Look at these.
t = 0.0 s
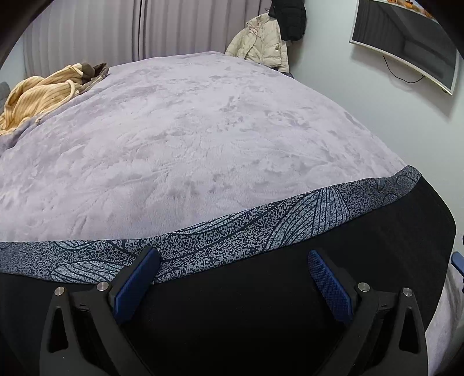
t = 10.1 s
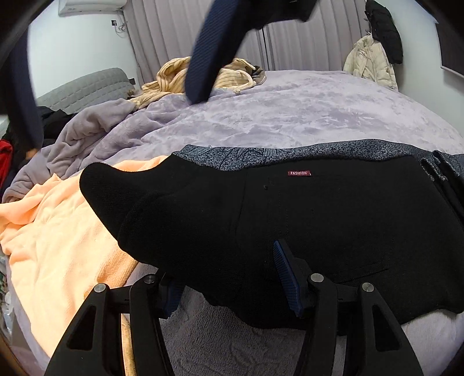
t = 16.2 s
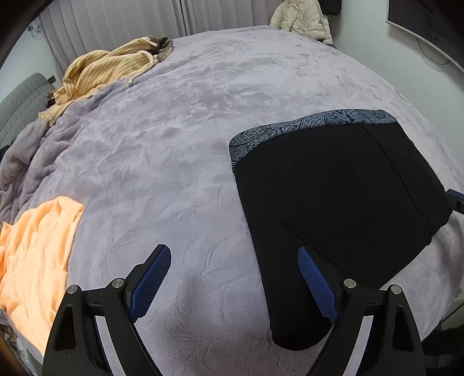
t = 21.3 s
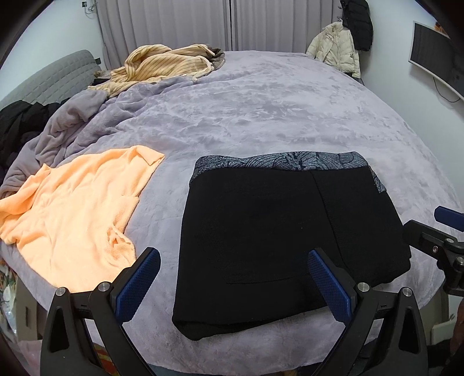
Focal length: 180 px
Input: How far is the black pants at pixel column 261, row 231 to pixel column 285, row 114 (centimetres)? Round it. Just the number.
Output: 35
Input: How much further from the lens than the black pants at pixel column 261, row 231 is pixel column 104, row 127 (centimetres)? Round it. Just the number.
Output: 26
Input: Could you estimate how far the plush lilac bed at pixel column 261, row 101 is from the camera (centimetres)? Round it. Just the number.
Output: 44
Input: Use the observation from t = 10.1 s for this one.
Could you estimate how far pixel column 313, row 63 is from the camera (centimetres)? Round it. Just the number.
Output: 126
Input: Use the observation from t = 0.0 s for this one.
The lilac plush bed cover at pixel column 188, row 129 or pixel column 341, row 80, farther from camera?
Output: pixel column 341, row 80
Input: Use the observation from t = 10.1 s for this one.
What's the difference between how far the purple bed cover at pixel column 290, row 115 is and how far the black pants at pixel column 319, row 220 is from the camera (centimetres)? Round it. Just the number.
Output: 19
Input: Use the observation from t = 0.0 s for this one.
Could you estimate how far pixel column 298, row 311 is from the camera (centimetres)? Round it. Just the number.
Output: 8
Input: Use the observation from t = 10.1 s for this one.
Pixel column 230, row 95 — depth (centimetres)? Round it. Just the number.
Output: 54
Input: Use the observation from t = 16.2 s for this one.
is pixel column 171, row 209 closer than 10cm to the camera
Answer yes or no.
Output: no
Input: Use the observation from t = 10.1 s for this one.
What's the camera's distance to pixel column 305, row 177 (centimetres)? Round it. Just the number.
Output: 15
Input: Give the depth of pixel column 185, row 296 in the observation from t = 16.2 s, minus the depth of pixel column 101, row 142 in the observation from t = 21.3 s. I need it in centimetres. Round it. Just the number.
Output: -27
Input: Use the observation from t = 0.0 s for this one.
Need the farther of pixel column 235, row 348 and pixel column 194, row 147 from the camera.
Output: pixel column 194, row 147
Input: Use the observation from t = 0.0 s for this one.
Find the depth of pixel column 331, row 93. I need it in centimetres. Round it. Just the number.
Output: 102
